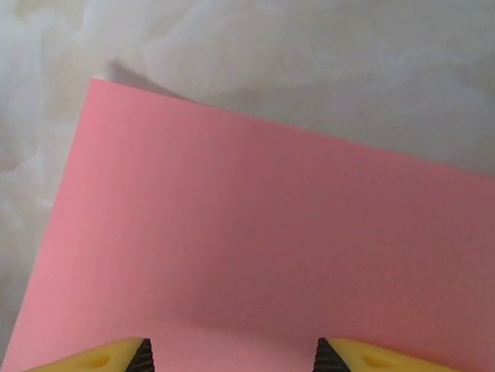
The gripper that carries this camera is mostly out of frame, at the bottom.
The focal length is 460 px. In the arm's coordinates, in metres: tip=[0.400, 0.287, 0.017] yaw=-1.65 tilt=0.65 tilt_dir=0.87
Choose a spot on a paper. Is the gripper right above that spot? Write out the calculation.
Paper: pixel (294, 240)
Spot straight below the gripper: (253, 349)
Gap right in the picture ≈ 0.009 m
Gap up in the picture ≈ 0.025 m
Picture right, in the arm's axes = (cos(yaw), sin(yaw)) = (cos(-1.65), sin(-1.65)) = (-0.079, -0.997)
Picture up, in the arm's axes = (-sin(yaw), cos(yaw)) = (0.997, -0.079)
Move = gap right × picture right + gap up × picture up = 0.009 × (-0.079, -0.997) + 0.025 × (0.997, -0.079) = (0.024, -0.011) m
Target = tip + move = (0.400, 0.287) + (0.024, -0.011) = (0.424, 0.276) m
Distance to move = √(0.024² + (-0.011)²) = 0.026 m
Lined up (within 0.02 m)? 0.026 ≥ 0.02, so no
